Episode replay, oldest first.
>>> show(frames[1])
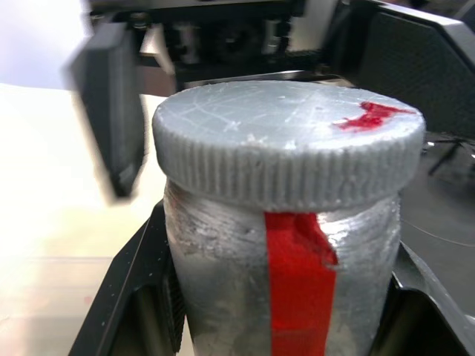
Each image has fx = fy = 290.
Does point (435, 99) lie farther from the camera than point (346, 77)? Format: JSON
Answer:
{"answer": false}
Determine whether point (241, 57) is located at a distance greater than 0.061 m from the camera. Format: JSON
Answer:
{"answer": true}
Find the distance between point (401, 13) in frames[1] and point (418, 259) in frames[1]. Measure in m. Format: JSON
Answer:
{"answer_m": 0.062}
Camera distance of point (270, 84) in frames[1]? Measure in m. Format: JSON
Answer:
{"answer_m": 0.080}
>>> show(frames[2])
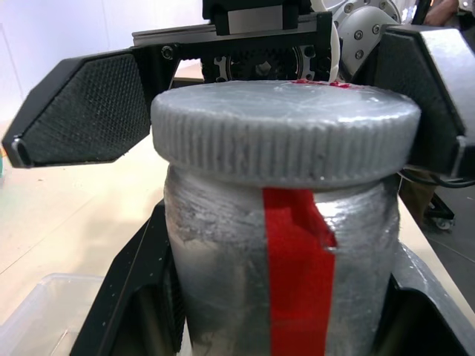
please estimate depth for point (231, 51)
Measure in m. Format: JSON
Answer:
{"answer_m": 0.109}
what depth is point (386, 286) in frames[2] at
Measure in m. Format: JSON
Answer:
{"answer_m": 0.062}
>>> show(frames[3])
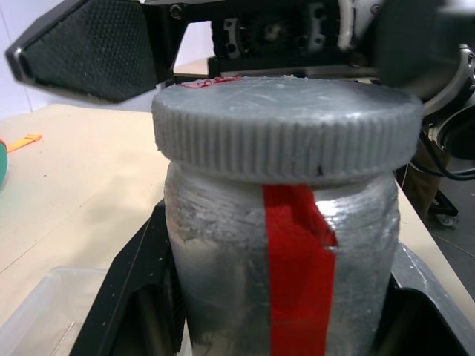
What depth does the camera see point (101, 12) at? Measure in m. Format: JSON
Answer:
{"answer_m": 0.076}
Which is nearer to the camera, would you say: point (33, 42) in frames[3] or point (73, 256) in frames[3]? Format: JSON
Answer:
{"answer": "point (33, 42) in frames[3]"}
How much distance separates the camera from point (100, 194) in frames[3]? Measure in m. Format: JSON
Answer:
{"answer_m": 0.397}
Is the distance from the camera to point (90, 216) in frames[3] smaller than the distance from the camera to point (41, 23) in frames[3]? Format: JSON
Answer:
{"answer": false}
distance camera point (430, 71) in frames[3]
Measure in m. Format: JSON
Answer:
{"answer_m": 0.071}
